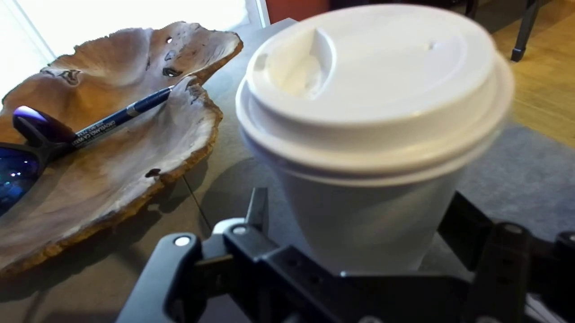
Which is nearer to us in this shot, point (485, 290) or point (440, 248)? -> point (485, 290)
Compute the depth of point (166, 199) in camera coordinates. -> 24.2 centimeters
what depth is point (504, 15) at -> 190.9 centimeters
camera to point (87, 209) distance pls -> 21.5 centimeters
